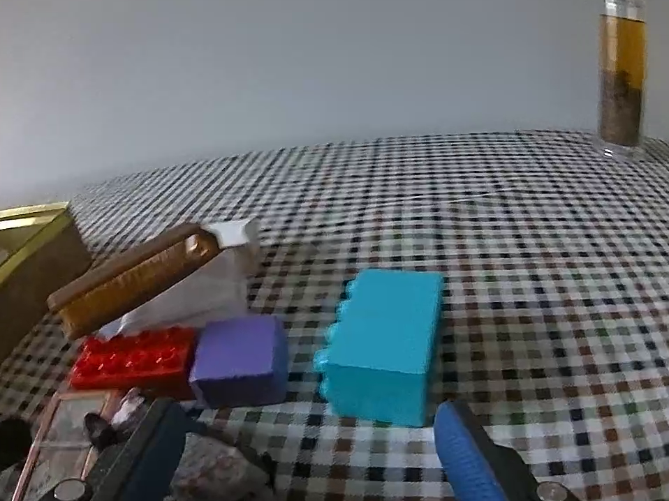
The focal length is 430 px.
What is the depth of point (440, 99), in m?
0.435
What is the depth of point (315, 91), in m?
0.450
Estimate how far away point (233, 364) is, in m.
0.175
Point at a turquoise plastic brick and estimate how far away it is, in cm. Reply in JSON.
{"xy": [374, 363], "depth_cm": 14.8}
